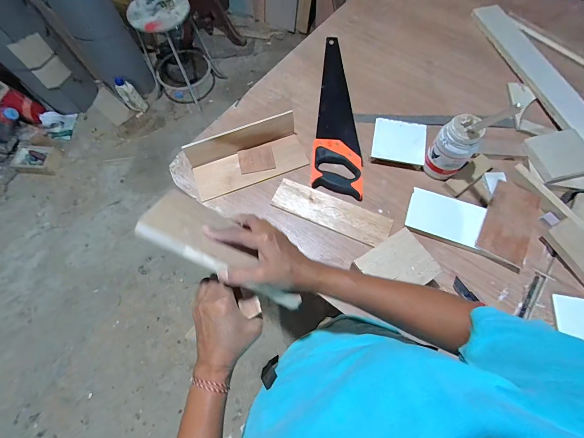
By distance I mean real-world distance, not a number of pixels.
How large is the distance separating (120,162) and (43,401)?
116.1 centimetres

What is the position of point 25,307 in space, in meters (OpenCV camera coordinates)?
(-1.222, 0.404, 1.325)

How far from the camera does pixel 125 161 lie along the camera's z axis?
1648mm

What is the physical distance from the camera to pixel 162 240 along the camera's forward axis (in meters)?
0.315

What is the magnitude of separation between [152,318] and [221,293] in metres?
1.179

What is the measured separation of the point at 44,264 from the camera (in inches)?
55.40

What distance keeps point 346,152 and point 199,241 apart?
448 millimetres

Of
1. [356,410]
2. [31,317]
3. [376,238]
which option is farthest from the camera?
[31,317]

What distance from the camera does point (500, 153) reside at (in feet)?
2.272

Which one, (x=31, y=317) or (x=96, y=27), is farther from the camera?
(x=96, y=27)

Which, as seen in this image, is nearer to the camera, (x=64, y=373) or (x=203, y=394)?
(x=203, y=394)

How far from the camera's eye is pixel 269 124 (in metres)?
0.669

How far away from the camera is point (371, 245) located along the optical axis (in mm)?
594

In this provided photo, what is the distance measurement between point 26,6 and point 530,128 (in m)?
2.119

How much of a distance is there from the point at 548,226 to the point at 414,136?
0.330m

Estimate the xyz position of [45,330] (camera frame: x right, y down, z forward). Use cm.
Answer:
(-109.6, 49.4, 128.3)

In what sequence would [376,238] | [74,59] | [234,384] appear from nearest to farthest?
1. [376,238]
2. [234,384]
3. [74,59]

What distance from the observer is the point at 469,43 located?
851 mm

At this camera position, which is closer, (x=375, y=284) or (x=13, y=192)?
(x=375, y=284)

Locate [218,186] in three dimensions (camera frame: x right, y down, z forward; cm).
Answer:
(-16.9, -7.5, 66.3)

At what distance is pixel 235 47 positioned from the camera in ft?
6.491

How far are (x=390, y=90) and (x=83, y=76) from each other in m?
1.871

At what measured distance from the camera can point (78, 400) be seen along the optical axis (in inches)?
46.05
